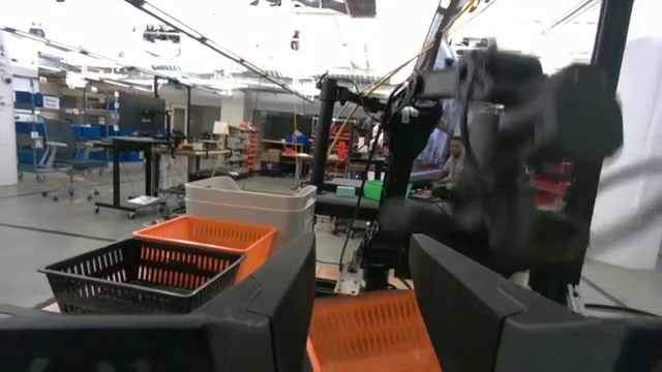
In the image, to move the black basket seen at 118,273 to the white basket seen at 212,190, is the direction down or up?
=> up
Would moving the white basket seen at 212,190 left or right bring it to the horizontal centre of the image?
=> right
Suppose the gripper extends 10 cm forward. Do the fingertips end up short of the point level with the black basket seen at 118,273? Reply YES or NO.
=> YES
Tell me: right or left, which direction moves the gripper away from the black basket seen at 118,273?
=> right
